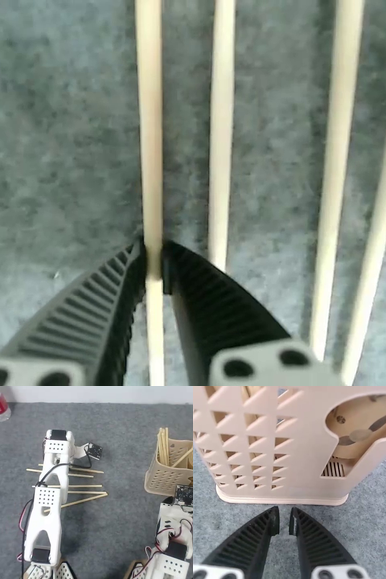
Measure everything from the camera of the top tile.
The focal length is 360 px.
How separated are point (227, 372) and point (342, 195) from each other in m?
0.090

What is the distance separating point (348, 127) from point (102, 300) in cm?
9.8

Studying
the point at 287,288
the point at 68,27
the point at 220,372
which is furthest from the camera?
the point at 287,288

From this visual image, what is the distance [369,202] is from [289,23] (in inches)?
2.91

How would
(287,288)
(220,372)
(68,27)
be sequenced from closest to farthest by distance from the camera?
(220,372)
(68,27)
(287,288)

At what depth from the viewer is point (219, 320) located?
0.305 ft

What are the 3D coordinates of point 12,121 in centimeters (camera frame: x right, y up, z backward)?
(-6.1, 2.4, -12.3)

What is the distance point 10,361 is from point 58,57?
88mm

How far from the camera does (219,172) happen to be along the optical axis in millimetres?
131

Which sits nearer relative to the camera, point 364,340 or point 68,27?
point 68,27

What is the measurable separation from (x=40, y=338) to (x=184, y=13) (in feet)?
0.325

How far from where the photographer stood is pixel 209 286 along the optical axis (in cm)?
10.6

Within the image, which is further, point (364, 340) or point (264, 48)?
point (364, 340)

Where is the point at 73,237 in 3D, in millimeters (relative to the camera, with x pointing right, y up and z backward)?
(-47, -17, -141)

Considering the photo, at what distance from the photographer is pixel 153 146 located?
0.411ft

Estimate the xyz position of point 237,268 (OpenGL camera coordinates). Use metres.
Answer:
(0.019, -0.032, -0.153)

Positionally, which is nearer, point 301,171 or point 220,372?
point 220,372

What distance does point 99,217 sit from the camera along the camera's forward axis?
0.449 ft

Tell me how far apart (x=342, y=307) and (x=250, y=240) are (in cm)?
5.8

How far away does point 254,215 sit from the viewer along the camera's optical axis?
0.466 ft

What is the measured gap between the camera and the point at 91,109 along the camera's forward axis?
121mm

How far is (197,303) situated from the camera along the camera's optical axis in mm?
101

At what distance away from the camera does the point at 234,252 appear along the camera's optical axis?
0.150 m
